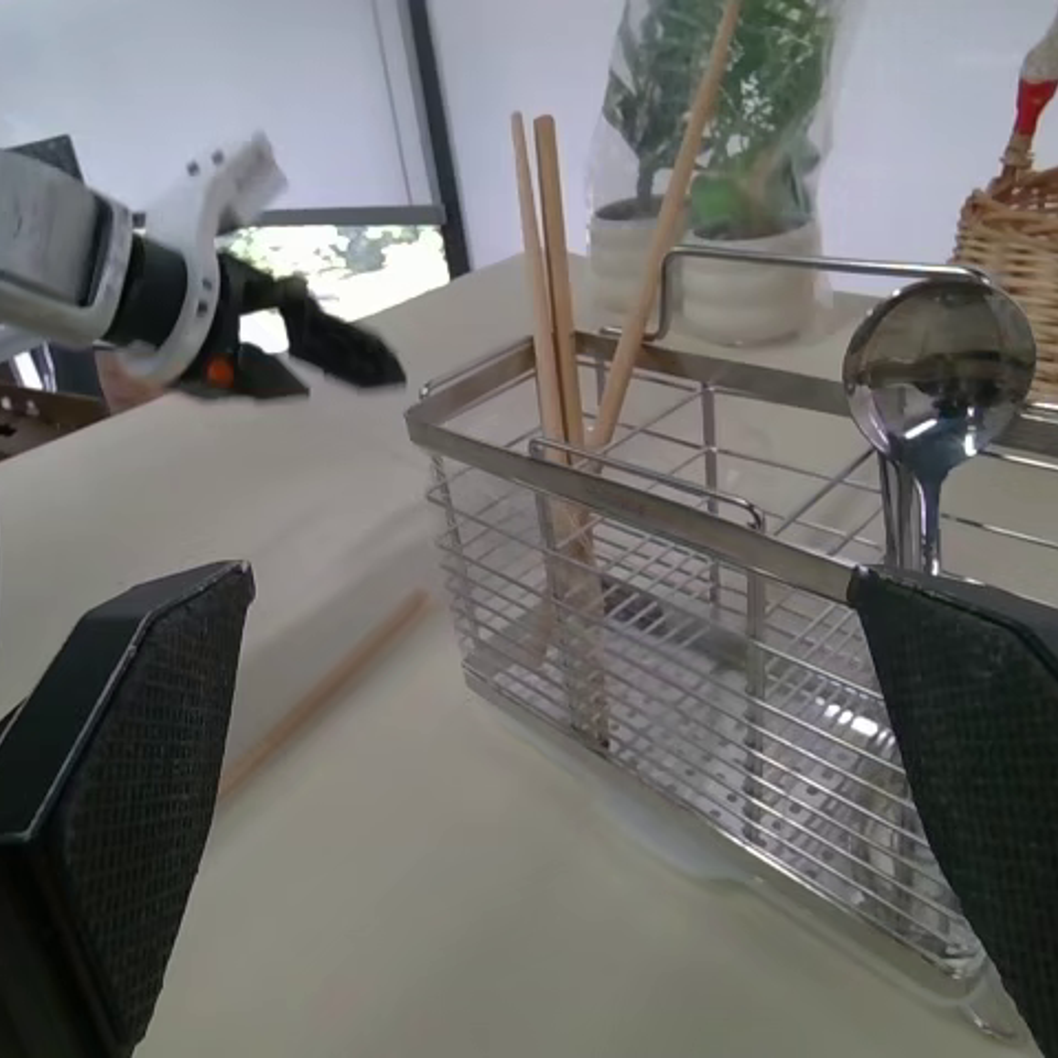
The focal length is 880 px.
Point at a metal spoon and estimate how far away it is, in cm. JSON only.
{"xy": [940, 362], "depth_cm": 21.7}
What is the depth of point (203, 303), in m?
0.365
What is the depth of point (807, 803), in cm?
24.8
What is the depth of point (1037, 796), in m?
0.070
